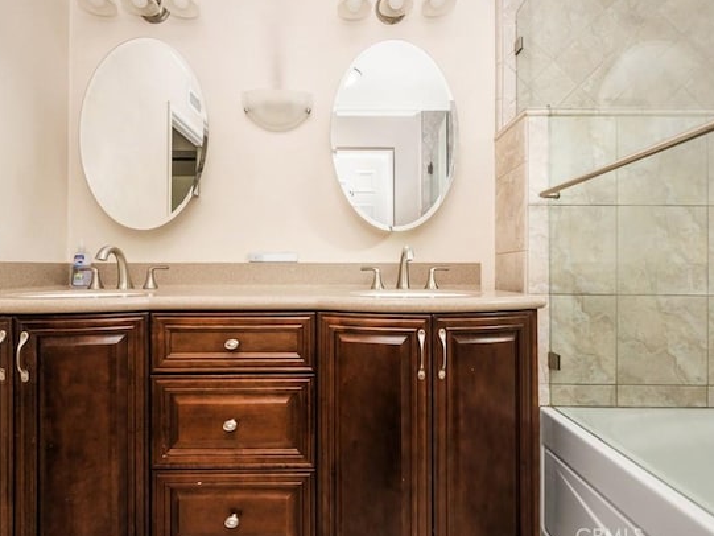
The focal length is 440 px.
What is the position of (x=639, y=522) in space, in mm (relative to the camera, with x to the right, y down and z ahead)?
(643, 579, 1023)

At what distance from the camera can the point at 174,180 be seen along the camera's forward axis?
1694 millimetres

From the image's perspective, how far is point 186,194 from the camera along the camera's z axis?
5.54 ft

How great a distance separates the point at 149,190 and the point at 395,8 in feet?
3.84

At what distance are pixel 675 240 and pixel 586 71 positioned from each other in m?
0.64

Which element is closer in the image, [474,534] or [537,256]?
[474,534]

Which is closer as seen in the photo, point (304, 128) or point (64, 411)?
point (64, 411)

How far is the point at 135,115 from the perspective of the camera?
1709 mm

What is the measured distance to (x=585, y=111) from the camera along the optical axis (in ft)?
4.83

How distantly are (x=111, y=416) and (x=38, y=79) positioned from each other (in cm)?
124

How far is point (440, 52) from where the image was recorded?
176 centimetres

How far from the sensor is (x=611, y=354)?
4.54 ft

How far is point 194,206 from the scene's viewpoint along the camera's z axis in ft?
5.64

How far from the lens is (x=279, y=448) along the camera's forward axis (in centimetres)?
123

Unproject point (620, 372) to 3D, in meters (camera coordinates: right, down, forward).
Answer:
(0.80, 0.32, 1.36)

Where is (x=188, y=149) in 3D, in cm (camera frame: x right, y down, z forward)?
(-65, -46, 169)

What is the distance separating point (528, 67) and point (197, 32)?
1275mm

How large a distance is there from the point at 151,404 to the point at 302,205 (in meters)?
0.89

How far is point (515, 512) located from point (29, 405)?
130 cm

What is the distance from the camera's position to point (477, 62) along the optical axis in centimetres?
177
